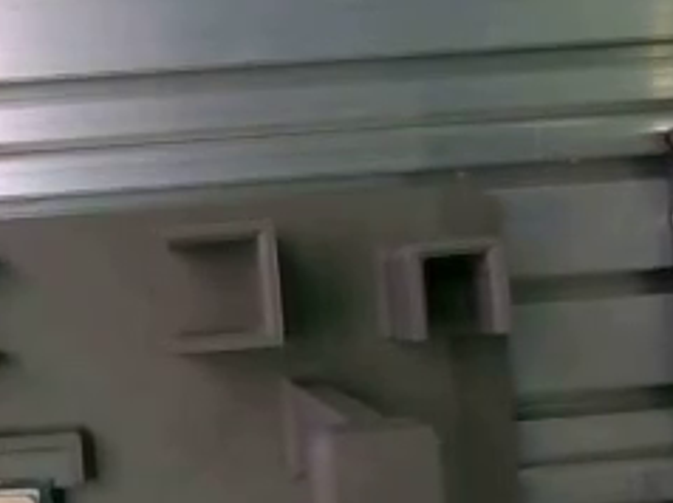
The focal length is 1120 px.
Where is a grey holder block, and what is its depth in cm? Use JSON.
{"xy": [374, 467], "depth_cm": 23.5}
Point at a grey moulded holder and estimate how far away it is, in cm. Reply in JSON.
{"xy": [230, 275], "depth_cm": 37.2}
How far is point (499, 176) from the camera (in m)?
0.385
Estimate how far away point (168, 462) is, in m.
0.372
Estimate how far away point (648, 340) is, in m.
0.384
